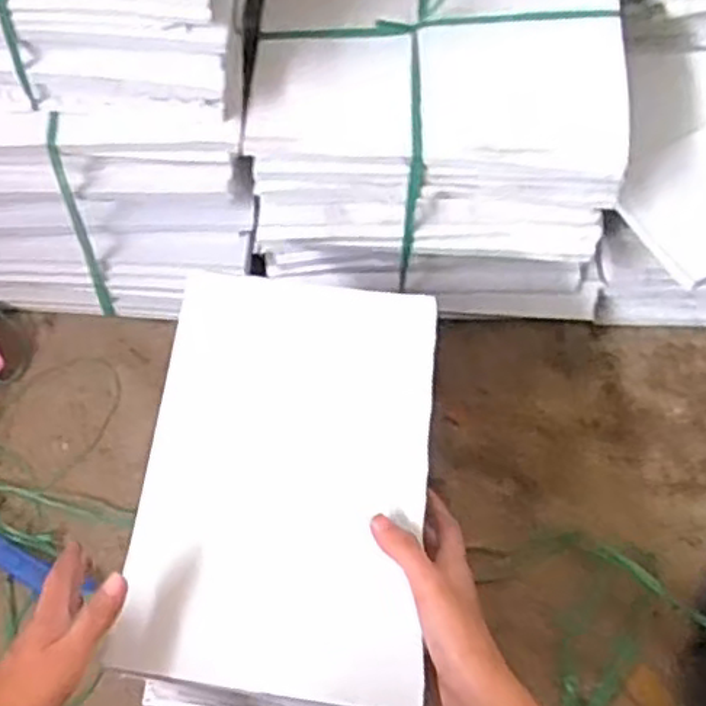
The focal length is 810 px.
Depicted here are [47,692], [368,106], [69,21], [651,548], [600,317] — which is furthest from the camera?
[600,317]

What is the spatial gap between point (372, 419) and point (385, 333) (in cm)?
6.3

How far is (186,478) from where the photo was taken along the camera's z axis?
0.49m

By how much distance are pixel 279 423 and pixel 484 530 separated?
0.27m

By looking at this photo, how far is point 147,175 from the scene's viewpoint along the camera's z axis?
642 mm

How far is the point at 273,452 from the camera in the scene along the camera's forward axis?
508 mm

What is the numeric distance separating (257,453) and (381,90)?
0.29 meters

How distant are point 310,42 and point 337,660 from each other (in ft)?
1.49

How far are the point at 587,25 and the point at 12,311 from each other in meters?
0.55

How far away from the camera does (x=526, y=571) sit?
0.69m

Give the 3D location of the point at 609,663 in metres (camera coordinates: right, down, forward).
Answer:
(0.202, 0.252, 0.667)

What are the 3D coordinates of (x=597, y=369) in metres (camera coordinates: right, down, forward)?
(0.220, 0.020, 0.794)

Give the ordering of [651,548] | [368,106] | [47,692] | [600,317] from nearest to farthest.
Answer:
[47,692], [368,106], [651,548], [600,317]

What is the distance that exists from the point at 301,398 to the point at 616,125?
30.4 cm

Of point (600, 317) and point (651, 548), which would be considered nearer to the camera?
point (651, 548)

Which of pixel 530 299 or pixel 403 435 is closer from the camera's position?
pixel 403 435

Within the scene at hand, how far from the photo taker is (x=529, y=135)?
63.1 cm

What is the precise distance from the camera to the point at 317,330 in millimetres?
556

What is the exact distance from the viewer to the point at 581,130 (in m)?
0.63

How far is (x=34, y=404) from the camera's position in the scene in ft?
2.37

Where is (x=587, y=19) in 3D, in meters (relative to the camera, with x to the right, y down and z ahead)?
(0.169, -0.245, 0.672)

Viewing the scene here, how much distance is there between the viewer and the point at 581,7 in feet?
2.24
